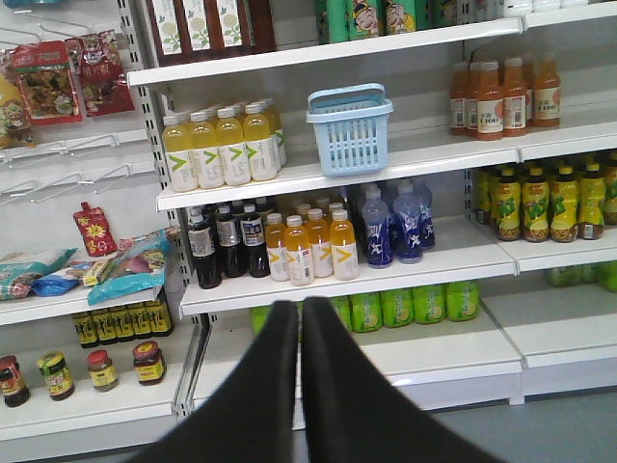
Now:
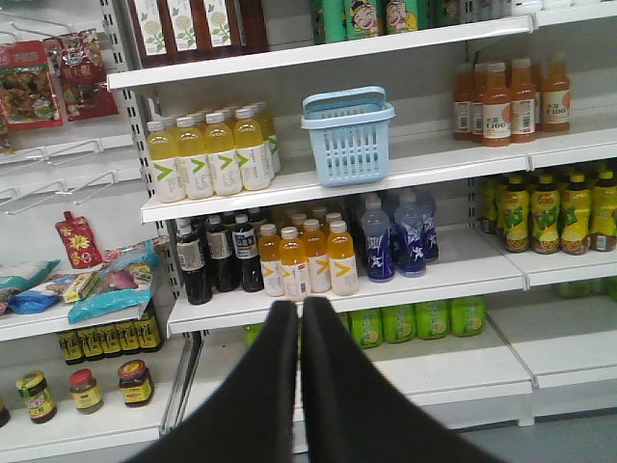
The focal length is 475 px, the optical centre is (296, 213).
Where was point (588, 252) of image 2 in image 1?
[576, 240]
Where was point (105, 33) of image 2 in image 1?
[123, 33]
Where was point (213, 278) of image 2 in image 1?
[222, 264]
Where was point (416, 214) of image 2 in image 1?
[414, 204]
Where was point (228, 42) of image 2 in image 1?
[239, 43]
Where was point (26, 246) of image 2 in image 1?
[45, 235]
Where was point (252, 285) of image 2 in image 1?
[258, 271]
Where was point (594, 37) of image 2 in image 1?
[583, 37]
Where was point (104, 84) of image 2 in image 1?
[122, 82]
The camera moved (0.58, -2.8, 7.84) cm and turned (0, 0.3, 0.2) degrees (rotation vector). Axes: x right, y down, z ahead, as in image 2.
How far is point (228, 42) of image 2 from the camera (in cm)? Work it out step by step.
Same point in image 1: (239, 43)
Lens distortion: small
Corrected for the turn = (239, 43) rotated by (0, -0.3, -0.2) degrees = (236, 43)
Parallax in x = 236 - 228 = 8 px, too small to triangulate
Depth by eye ≈ 101.8 cm
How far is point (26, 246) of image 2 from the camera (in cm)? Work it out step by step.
Same point in image 1: (45, 235)
Lens distortion: small
Corrected for the turn = (45, 235) rotated by (0, -0.3, -0.2) degrees = (42, 236)
Parallax in x = 42 - 26 = 16 px
Pixels from centre = 42 - 296 = -254 px
Depth = (focal length * move right - pixels from centre * move ahead) / parallax = (475 * 0.58 - (-254) * 7.84) / 16 = (275.5 - (-1991.36)) / 16 = 2266.86 / 16 = 141.7 cm
